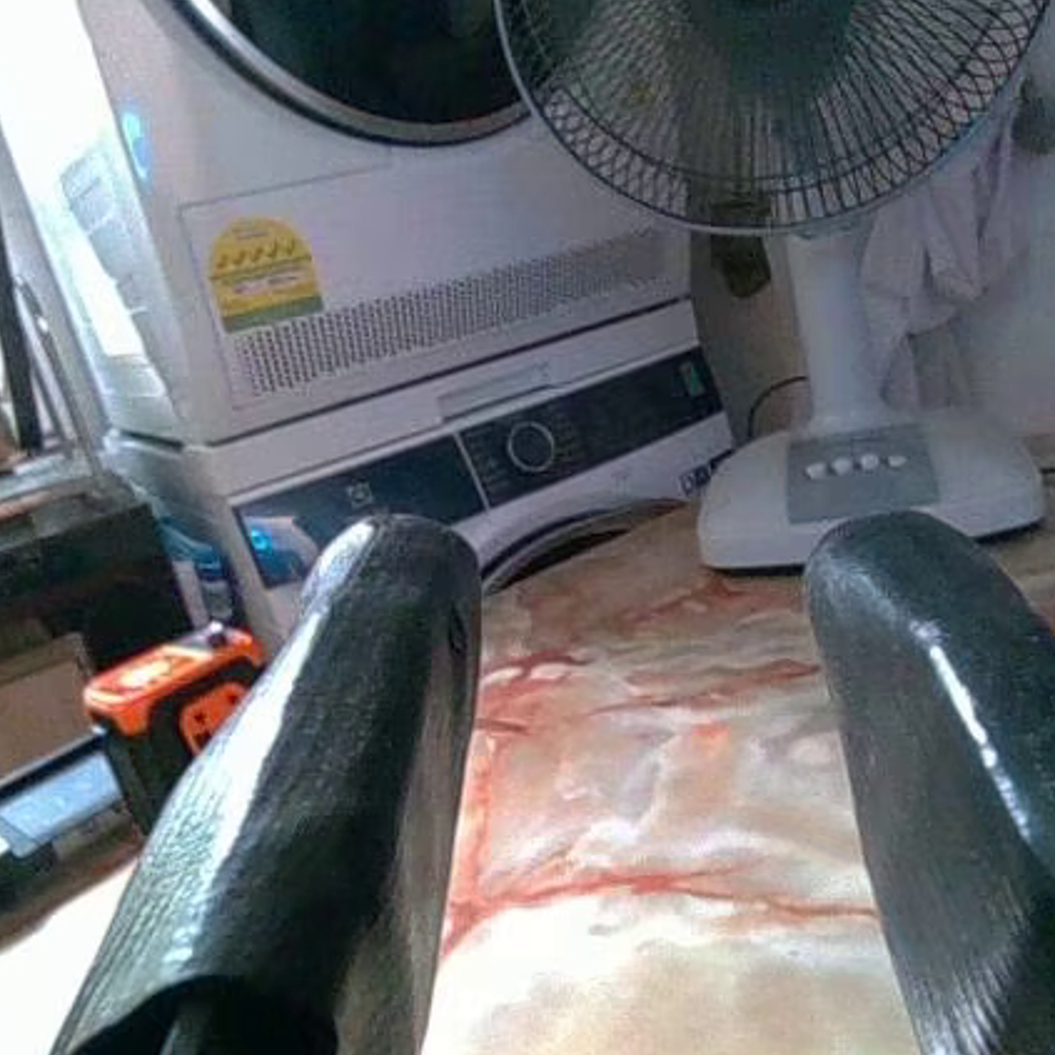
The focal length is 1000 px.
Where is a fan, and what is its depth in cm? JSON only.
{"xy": [766, 73], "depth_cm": 61.9}
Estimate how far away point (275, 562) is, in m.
0.886
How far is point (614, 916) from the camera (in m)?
0.393
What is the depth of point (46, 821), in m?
0.536
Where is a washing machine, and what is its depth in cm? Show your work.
Location: (557, 442)
Edge pixels: (170, 548), (724, 417)
Apparent size = √((724 - 170)² + (548 - 417)²) = 569 px
Real size ≈ 60.3 cm
Distance = focal length · real size / apparent size = 1000 · 60.3 / 569 = 106.0 cm
